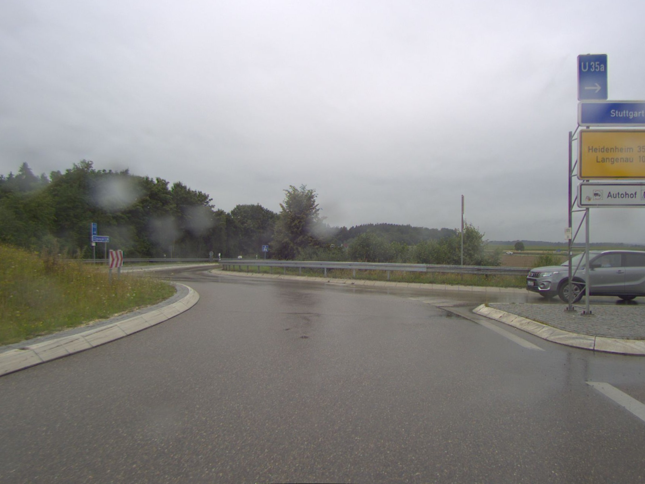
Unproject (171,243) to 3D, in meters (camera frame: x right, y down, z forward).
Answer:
(-22.53, 0.22, 58.75)

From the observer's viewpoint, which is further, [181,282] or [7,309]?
[181,282]

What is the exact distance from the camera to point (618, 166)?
27.6ft

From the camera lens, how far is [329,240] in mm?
29356

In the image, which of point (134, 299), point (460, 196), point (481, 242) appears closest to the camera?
point (134, 299)

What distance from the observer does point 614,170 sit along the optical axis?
8427 millimetres

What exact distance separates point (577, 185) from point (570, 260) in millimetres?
1520

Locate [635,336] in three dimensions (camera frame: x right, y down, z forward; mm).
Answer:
(4907, 1417, 6331)

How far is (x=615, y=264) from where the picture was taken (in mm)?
12428

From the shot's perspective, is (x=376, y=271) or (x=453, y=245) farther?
(x=453, y=245)

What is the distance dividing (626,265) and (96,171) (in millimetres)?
55020

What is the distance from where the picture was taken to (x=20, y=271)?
30.2 feet

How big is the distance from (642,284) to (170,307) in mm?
13620

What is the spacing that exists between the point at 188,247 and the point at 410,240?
52020 millimetres

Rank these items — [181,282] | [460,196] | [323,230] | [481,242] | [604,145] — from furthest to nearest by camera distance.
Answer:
[323,230], [481,242], [460,196], [181,282], [604,145]

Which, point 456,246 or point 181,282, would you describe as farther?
point 456,246

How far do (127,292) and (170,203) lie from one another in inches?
2065

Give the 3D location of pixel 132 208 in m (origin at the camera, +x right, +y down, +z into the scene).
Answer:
(-26.14, -4.38, 54.07)

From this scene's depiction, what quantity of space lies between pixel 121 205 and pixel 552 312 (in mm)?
53392

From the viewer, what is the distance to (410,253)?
2303 centimetres

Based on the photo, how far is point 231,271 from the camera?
25.8 m

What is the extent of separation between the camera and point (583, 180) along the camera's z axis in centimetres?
846

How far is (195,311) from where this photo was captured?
864cm
